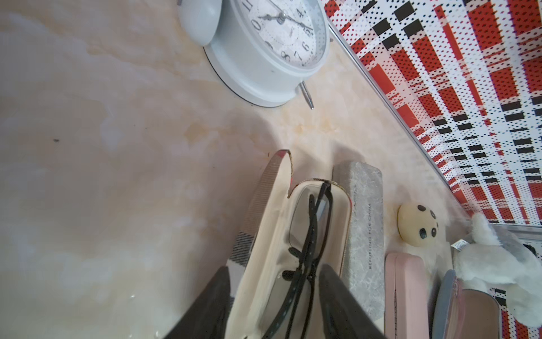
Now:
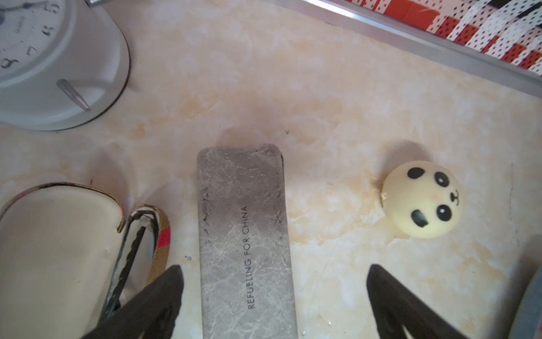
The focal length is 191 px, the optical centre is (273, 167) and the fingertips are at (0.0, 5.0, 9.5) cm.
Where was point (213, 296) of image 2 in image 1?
[356, 256]
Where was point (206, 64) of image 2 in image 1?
[334, 100]
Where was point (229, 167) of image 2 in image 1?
[364, 176]
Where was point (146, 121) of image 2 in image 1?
[303, 123]
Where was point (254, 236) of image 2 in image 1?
[372, 223]
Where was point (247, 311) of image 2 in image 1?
[368, 270]
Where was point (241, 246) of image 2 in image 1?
[367, 228]
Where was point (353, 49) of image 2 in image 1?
[391, 125]
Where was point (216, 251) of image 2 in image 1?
[358, 227]
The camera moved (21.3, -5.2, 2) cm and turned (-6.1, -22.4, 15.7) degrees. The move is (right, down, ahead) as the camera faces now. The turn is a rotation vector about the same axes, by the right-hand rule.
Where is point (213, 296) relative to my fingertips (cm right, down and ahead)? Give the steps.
Same point in image 1: (356, 256)
Lens distortion: small
Without the rotation = (356, 256) rotated by (6.1, 22.4, -15.7) degrees = (490, 213)
Parallax in x = 490 - 213 = 277 px
Pixels from centre = 490 - 273 = 217 px
Depth = (focal length * move right - pixels from centre * move ahead) / parallax = (191 * 21.3 - 217 * 2) / 277 = (4068.3 - 434) / 277 = 3634.3 / 277 = 13.1 cm
Right of the camera ~ -4.1 cm
Down from the camera ~ 8.3 cm
Offset = (right, down, depth) - fingertips = (-4.1, 8.3, 13.1) - (0.0, 5.0, 9.5) = (-4.1, 3.3, 3.6) cm
If I closed now, would that point be between the fingertips? no
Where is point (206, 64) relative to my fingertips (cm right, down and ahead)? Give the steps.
Same point in image 1: (334, 100)
Lens distortion: small
Without the rotation = (334, 100) rotated by (6.1, 22.4, -15.7) degrees = (407, 27)
Parallax in x = 407 - 206 = 201 px
Pixels from centre = 407 - 273 = 134 px
Depth = (focal length * move right - pixels from centre * move ahead) / parallax = (191 * 21.3 - 134 * 2) / 201 = (4068.3 - 268) / 201 = 3800.3 / 201 = 18.9 cm
Right of the camera ~ -6.7 cm
Down from the camera ~ -9.5 cm
Offset = (right, down, depth) - fingertips = (-6.7, -9.5, 18.9) - (0.0, 5.0, 9.5) = (-6.7, -14.5, 9.4) cm
If I closed now, would that point be between the fingertips? no
